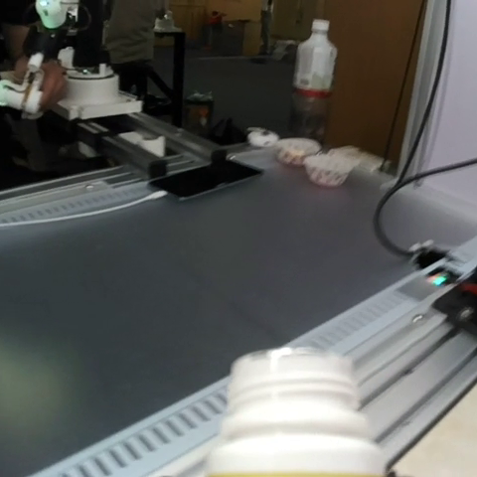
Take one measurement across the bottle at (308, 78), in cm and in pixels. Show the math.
Real span ~ 7.0 cm
Opposite edges: (294, 76), (332, 82)
Span in the image = sqrt((332 - 294)**2 + (82 - 76)**2) = 38 px
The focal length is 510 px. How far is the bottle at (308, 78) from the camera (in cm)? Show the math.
Depth = focal length * real span / span in the image = 510 * 7.0 / 38 = 93.9 cm
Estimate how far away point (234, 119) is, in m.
3.63
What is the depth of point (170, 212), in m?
0.62
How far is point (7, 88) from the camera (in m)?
0.62
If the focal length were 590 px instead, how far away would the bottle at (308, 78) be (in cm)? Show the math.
Depth = focal length * real span / span in the image = 590 * 7.0 / 38 = 108.7 cm
